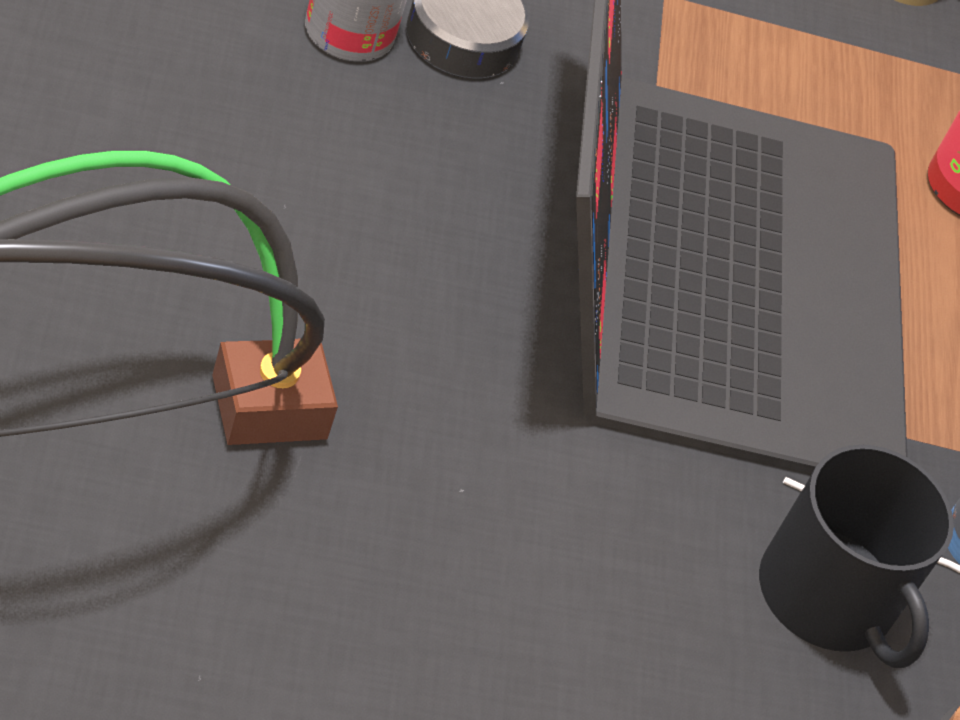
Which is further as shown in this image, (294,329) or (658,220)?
(658,220)

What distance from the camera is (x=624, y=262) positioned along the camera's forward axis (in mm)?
1538

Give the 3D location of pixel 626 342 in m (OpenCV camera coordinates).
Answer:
(0.096, -0.012, 1.492)

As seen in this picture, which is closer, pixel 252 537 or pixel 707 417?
pixel 252 537

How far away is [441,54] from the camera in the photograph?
161.5 centimetres

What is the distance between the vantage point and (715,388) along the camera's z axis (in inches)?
58.45

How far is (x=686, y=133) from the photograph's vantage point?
1.633 meters

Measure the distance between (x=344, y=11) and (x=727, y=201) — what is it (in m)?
0.300

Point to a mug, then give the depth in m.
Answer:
[877, 527], 1.426 m

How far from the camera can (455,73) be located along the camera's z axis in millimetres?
1623

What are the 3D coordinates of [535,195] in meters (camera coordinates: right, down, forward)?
(0.039, -0.114, 1.574)

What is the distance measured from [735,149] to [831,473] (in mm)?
333

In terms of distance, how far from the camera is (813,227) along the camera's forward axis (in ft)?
5.264

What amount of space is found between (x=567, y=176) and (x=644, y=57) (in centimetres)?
15.2

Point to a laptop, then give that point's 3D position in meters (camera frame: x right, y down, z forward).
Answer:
(734, 273), at (0.175, -0.059, 1.555)

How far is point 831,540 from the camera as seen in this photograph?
4.355 feet

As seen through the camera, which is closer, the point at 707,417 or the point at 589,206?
the point at 589,206

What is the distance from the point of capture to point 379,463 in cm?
139.6

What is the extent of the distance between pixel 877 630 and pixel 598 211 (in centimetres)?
30.6
